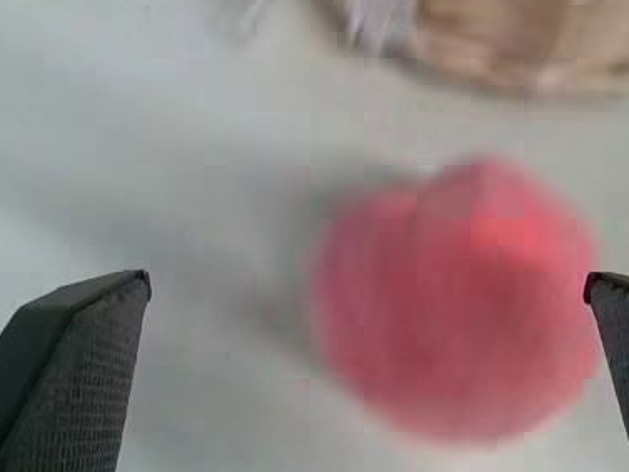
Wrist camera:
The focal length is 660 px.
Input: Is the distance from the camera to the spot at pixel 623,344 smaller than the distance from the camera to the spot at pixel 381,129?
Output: yes
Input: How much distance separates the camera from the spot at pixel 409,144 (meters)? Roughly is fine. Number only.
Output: 0.21
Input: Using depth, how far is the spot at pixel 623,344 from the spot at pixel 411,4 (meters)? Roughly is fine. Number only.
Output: 0.12
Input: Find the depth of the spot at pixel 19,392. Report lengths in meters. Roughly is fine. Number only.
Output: 0.06
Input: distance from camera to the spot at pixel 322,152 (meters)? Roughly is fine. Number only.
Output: 0.21
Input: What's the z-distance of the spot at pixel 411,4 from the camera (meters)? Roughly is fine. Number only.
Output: 0.18
